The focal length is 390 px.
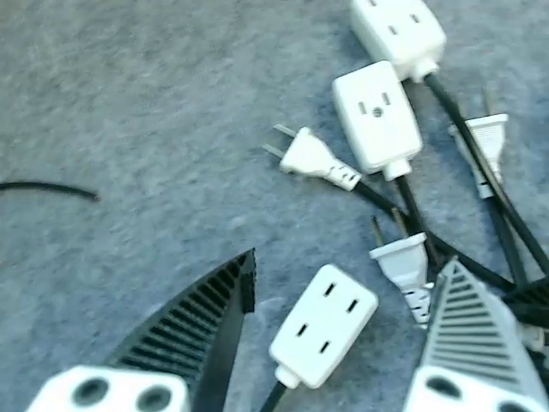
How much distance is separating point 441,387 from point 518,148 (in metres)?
0.161

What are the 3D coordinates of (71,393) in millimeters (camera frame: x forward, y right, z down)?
(70, -37, 34)

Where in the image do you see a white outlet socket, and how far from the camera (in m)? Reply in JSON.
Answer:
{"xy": [323, 326], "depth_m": 0.168}

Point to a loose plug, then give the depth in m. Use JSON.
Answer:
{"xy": [313, 160], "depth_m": 0.198}

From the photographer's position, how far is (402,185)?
0.620ft

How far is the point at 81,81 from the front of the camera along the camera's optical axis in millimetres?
255

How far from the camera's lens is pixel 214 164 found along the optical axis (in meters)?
0.218

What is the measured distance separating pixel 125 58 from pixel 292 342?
20.4cm

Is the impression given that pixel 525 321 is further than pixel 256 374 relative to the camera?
No

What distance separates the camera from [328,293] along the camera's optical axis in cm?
17.1

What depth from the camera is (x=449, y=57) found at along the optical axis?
211 millimetres

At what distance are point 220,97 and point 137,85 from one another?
57 millimetres

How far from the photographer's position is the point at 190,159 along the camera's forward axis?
222 mm

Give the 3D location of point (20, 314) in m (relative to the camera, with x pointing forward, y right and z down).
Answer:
(0.220, -0.144, 0.061)

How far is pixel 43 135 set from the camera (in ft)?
0.821

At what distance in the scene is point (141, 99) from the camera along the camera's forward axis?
0.240 metres

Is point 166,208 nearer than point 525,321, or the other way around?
point 525,321

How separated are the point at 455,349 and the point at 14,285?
0.238 metres
